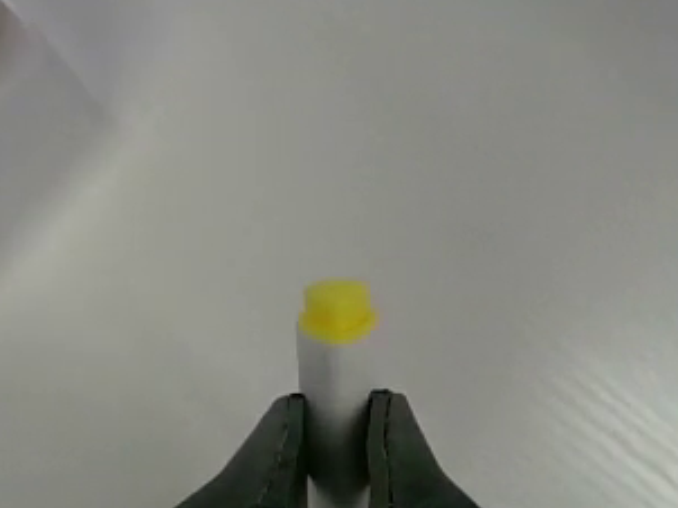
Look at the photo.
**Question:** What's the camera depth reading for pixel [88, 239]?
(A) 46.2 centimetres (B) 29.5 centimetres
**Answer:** (B) 29.5 centimetres

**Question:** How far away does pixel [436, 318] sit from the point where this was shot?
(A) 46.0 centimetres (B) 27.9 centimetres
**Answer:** (B) 27.9 centimetres

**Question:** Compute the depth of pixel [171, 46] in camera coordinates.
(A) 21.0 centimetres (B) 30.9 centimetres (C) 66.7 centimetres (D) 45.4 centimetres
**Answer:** (B) 30.9 centimetres

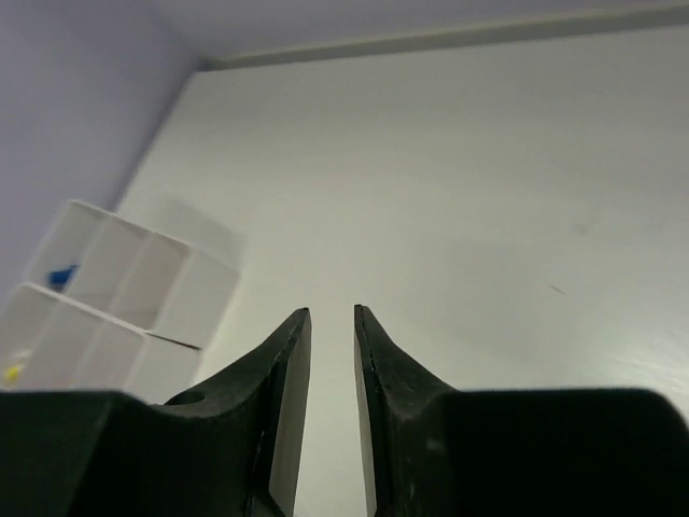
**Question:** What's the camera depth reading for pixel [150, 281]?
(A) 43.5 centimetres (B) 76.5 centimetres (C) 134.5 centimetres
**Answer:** (A) 43.5 centimetres

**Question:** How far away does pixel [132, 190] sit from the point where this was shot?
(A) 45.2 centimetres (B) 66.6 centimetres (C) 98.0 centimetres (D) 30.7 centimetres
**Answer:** (B) 66.6 centimetres

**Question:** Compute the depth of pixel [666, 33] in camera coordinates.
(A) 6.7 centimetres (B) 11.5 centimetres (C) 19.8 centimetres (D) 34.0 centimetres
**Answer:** (D) 34.0 centimetres

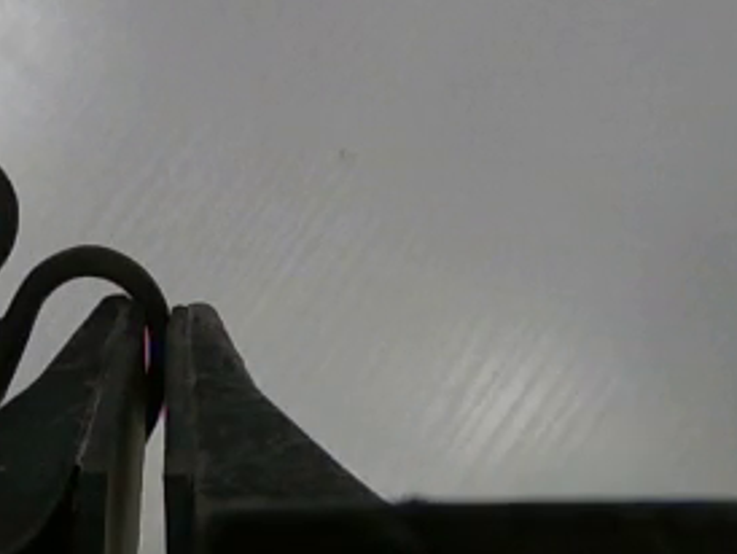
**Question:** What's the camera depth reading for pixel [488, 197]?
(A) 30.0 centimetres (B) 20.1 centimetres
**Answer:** (A) 30.0 centimetres

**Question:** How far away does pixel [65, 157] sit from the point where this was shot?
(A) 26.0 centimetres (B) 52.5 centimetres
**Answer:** (A) 26.0 centimetres

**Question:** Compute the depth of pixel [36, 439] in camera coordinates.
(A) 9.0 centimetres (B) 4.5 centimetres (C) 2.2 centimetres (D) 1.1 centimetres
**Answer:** (A) 9.0 centimetres

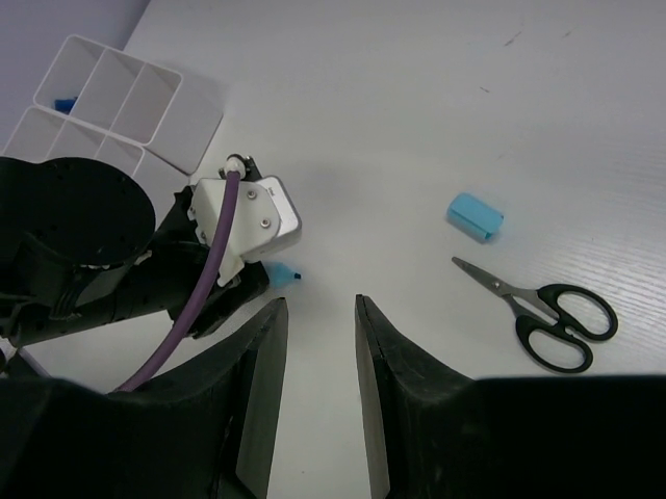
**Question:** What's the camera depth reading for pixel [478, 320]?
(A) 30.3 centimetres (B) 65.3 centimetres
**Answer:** (A) 30.3 centimetres

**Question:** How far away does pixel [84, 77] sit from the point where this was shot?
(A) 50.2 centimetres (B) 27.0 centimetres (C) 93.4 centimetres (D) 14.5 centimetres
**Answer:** (A) 50.2 centimetres

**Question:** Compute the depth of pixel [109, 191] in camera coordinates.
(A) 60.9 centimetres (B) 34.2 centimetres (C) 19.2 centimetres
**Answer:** (C) 19.2 centimetres

